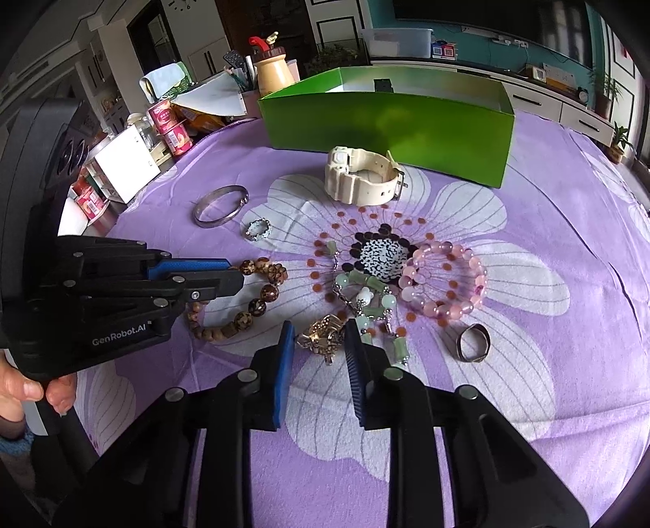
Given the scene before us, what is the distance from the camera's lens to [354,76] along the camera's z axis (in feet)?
1.11

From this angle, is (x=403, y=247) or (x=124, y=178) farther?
(x=124, y=178)

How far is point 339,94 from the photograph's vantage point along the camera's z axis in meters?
0.20

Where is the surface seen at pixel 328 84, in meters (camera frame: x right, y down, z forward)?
(0.012, -0.298, 0.338)

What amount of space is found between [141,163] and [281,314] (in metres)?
0.44

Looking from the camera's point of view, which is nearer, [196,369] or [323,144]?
[196,369]

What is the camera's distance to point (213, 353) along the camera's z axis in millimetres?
139

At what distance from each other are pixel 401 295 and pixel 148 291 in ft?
0.44

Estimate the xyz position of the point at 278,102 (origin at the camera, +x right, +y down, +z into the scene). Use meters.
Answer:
(-0.049, -0.184, 0.239)

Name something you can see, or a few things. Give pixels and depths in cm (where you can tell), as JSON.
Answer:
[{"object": "small gold ornament", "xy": [320, 339], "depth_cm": 12.8}, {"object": "dark ring", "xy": [483, 341]}, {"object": "pink bead bracelet", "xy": [447, 308]}, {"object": "open green box", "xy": [386, 121], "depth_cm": 19.6}, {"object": "small silver ring", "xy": [250, 231]}, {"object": "silver bangle", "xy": [215, 222]}]

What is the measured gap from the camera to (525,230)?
0.15 metres

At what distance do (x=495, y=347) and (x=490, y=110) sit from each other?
0.17m

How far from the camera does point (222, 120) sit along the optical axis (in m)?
0.45

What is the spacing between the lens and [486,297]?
12.5cm

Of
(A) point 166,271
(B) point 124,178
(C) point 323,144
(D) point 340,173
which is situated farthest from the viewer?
(B) point 124,178

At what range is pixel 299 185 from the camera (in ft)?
0.76

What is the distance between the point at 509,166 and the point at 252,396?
11.81 inches

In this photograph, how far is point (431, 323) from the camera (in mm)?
126
